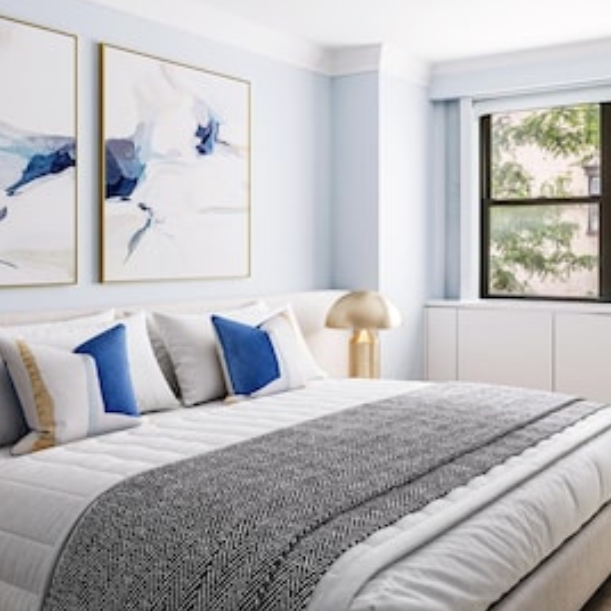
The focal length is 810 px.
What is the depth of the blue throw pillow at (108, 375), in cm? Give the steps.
Edge pixels: (117, 321), (133, 417)
Actual span ≈ 36.6 cm
Apparent span = √((133 − 117)² + (417 − 321)²) = 97 px
Depth = focal length × actual span / apparent span = 810 × 36.6 / 97 = 305.6 cm
